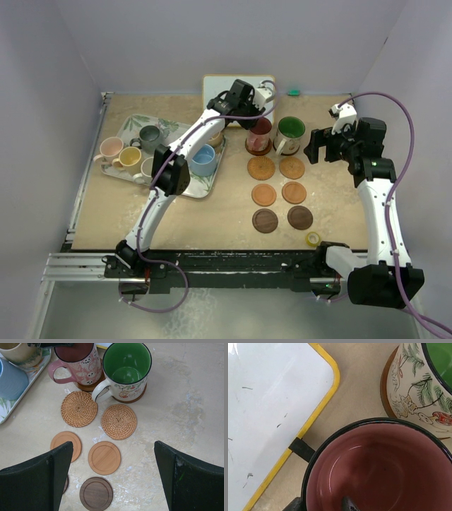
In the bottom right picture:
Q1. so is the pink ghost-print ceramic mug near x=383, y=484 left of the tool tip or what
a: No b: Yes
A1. a

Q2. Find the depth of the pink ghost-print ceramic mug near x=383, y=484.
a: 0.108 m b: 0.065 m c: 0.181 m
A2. c

